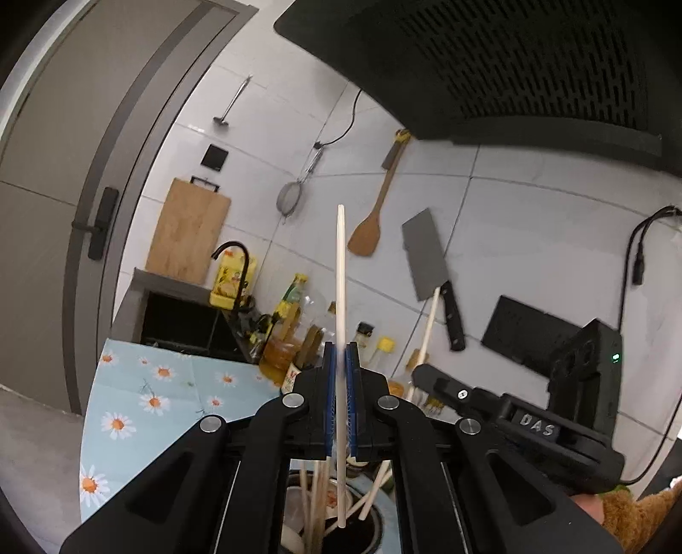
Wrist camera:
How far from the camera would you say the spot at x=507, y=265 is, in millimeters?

roughly 383 mm

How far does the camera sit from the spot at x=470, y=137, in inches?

roughly 17.9 in

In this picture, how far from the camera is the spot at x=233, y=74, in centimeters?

roughly 74.2 cm

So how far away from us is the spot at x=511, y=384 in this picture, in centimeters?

roughly 33.1 cm

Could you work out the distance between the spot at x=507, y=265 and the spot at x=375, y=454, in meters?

roughly 0.424 m

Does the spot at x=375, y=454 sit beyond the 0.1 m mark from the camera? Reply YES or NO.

NO

